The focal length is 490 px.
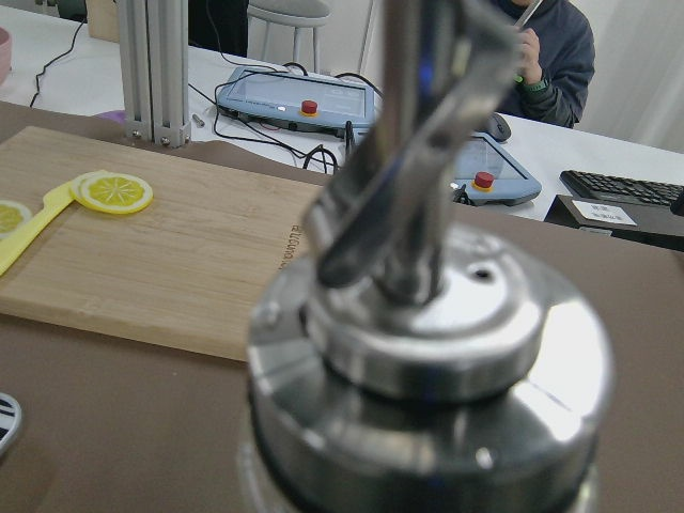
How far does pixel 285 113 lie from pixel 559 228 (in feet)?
1.741

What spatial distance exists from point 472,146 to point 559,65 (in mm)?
656

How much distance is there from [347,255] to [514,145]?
1008 millimetres

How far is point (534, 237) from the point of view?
0.550 meters

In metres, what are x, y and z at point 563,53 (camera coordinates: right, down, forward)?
(0.605, -0.552, 1.353)

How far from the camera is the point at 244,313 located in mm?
361

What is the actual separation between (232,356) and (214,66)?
3.106 feet

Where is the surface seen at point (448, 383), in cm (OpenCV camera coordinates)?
(2.5, 3.1, 11.9)

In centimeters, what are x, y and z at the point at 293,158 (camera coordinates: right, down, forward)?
(-8.3, -16.0, 81.8)

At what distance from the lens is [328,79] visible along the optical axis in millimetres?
1076

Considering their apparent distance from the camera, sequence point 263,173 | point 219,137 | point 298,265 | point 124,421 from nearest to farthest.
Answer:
1. point 298,265
2. point 124,421
3. point 263,173
4. point 219,137

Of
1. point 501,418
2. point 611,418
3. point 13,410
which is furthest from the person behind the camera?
point 611,418

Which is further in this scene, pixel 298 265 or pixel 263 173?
pixel 263 173

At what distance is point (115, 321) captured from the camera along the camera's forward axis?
33.6 centimetres

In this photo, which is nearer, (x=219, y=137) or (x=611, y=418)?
(x=611, y=418)

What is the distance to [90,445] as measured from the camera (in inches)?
11.00

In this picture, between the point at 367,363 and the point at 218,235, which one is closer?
the point at 367,363

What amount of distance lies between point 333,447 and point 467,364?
0.123 ft

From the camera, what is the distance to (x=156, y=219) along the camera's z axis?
43.1 centimetres

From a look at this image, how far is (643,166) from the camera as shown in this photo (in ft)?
3.519

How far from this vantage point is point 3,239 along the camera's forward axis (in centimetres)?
36.7

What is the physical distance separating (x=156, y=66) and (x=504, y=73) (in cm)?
49.1

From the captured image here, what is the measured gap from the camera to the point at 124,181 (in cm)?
45.4
